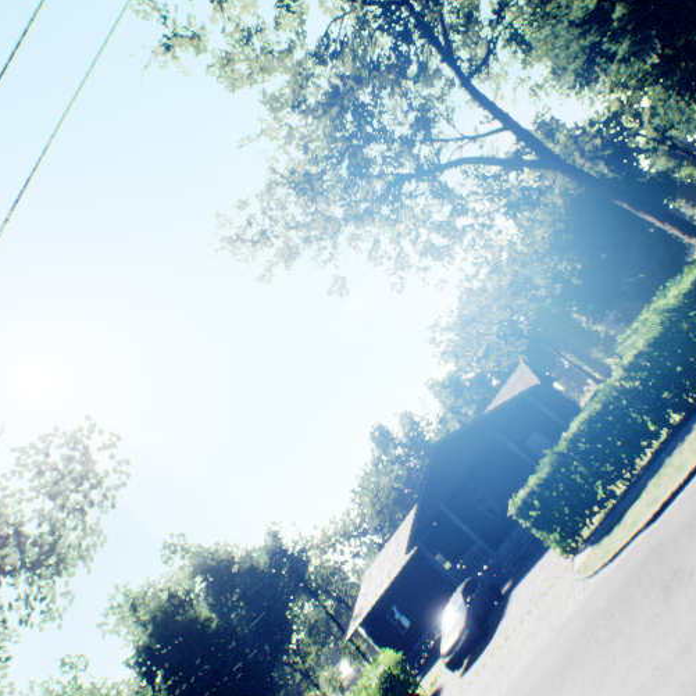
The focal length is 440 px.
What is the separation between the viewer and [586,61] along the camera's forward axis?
45.2 m

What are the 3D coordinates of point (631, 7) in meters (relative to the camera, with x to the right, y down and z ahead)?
(27.86, -33.42, 39.87)

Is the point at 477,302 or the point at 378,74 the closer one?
the point at 378,74

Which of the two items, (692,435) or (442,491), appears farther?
(442,491)

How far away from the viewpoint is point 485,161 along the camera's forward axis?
1840 centimetres

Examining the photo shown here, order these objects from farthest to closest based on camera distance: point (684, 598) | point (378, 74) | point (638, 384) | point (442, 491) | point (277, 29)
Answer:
point (442, 491)
point (378, 74)
point (277, 29)
point (638, 384)
point (684, 598)

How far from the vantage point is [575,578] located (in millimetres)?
11450

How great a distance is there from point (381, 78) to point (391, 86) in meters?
2.40

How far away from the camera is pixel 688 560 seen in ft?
22.8

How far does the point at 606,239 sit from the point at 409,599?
39383mm

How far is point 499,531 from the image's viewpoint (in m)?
27.4

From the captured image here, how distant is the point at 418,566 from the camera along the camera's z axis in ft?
98.0

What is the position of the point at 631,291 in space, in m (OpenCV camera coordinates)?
(32.48, -6.61, 48.47)

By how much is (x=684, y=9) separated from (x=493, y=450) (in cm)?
4963

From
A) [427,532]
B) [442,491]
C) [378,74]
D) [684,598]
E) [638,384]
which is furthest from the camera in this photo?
[427,532]

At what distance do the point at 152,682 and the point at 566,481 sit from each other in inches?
2767

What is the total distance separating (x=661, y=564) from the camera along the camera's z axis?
769cm

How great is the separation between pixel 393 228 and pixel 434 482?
1379 centimetres

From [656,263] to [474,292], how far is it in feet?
81.0

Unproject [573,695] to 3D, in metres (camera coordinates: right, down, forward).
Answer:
(3.75, 5.69, 7.49)

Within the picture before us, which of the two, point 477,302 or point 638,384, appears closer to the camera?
point 638,384

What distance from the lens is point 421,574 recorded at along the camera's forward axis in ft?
97.6

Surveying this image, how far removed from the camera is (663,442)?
12797 mm
